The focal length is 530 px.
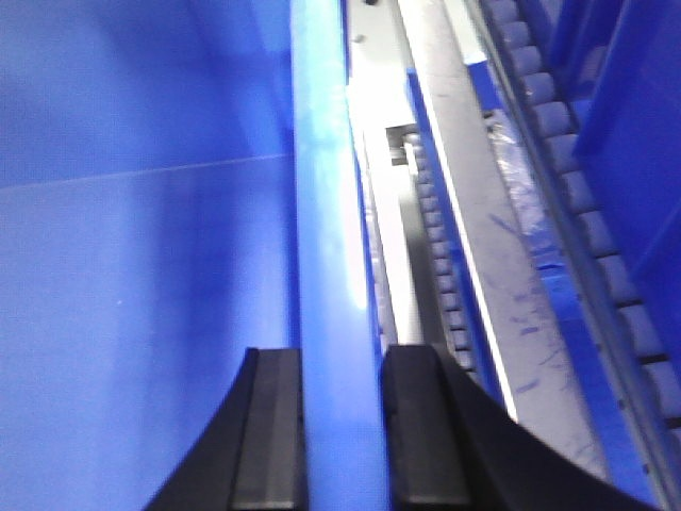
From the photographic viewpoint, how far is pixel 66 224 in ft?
1.060

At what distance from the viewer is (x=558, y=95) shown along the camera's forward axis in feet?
1.353

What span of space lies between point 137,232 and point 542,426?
0.249 m

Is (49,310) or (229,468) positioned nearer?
(229,468)

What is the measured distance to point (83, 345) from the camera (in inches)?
11.44

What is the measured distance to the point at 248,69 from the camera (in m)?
0.237

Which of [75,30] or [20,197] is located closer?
[75,30]

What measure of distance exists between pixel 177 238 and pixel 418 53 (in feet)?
0.690

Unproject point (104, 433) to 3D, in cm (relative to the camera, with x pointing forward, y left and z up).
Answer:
(27.2, 12.0, -10.0)

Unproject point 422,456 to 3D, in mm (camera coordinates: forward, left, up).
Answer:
(83, -13, -34)

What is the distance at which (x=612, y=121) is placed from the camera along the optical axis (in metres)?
0.321

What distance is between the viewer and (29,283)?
0.312m

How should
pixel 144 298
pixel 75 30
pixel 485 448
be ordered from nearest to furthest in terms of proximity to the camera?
1. pixel 485 448
2. pixel 75 30
3. pixel 144 298

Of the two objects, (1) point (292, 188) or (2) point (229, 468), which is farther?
(1) point (292, 188)

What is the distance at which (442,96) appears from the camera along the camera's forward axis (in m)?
0.360

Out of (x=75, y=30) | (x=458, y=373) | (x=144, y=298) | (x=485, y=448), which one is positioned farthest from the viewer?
(x=144, y=298)

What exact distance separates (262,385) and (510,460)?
45 millimetres

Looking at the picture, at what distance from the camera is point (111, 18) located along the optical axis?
0.787 ft

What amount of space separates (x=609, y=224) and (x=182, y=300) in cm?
27.2

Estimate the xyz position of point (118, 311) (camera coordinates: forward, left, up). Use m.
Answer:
(0.296, 0.124, -0.040)

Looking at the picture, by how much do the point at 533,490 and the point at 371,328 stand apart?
1.78 inches

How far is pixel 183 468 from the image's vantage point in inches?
2.99
